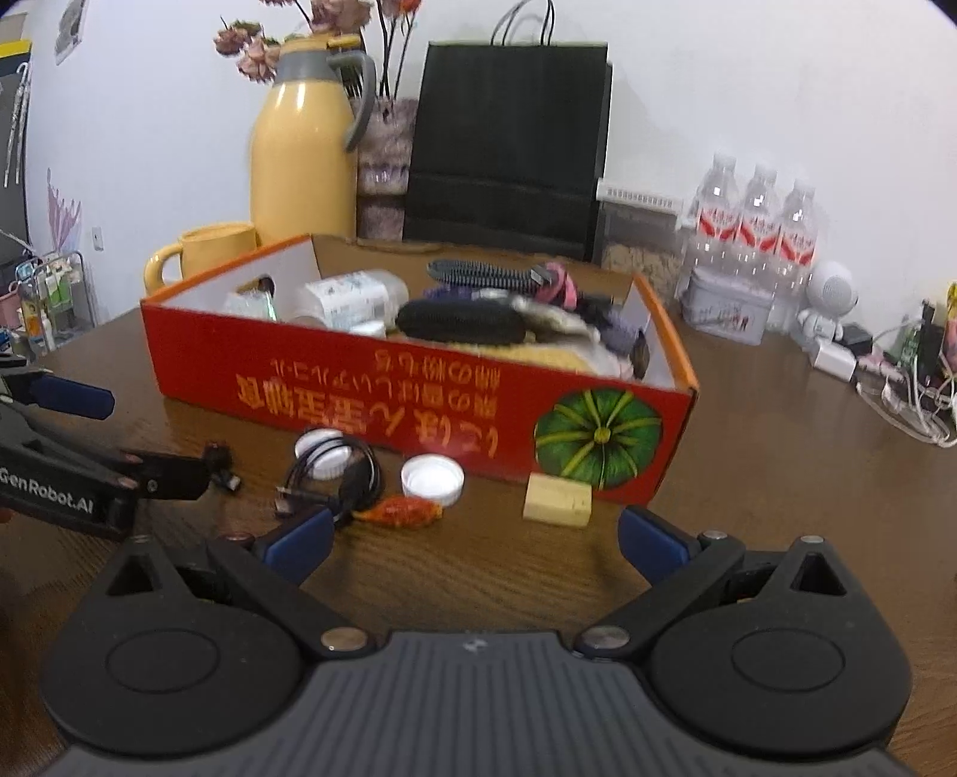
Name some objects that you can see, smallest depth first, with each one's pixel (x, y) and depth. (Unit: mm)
- orange wrapped candy: [394, 511]; 189 mm
- coiled black cable: [362, 486]; 196 mm
- red cardboard box: [497, 418]; 205 mm
- white round cap: [439, 479]; 210 mm
- white round cap: [331, 465]; 211 mm
- coiled black cable: [473, 274]; 239 mm
- white round cap: [374, 328]; 316 mm
- white plastic bottle: [343, 302]; 328 mm
- yellow mug: [200, 249]; 392 mm
- yellow thermos pitcher: [307, 135]; 416 mm
- clear plastic water bottle: [758, 234]; 476 mm
- clear plastic water bottle: [788, 270]; 478 mm
- clear plastic water bottle: [715, 210]; 487 mm
- black paper bag: [509, 143]; 491 mm

